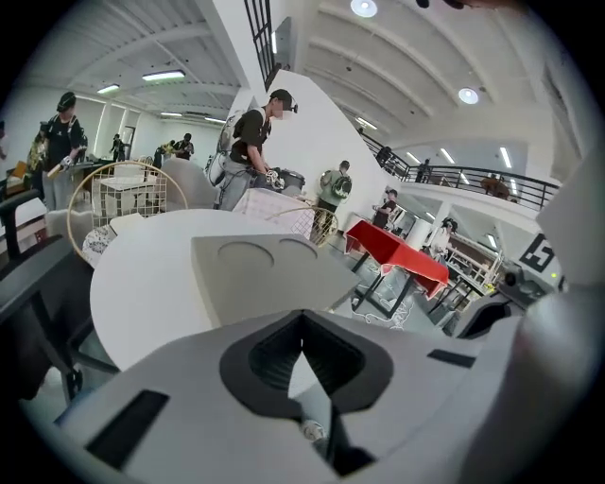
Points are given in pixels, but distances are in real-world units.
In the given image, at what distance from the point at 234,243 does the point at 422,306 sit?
2.896 metres

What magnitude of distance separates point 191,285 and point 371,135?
26.476 ft

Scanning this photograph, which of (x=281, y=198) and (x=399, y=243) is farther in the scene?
(x=281, y=198)

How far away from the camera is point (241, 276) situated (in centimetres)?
15.6

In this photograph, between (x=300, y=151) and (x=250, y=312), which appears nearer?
(x=250, y=312)

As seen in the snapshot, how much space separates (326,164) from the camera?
3.180 metres

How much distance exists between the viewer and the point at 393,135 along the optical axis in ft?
17.124

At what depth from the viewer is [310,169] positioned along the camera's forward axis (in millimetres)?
3177

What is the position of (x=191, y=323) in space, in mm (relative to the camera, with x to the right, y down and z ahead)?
(-121, 91, 122)

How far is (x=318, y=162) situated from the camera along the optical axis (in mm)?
3138

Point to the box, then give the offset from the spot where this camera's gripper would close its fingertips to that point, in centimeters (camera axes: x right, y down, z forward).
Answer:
(269, 269), offset (-5.0, -1.5, 7.7)

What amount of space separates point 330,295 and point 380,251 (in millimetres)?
943

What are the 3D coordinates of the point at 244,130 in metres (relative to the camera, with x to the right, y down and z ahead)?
(-0.487, -0.941, 0.996)

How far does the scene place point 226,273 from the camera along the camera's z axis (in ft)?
0.489

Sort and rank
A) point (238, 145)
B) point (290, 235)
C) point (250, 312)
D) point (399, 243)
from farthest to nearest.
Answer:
point (238, 145) → point (399, 243) → point (290, 235) → point (250, 312)

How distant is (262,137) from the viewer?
1096mm

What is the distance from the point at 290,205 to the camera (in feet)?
3.984

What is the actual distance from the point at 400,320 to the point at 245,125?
2.532 metres
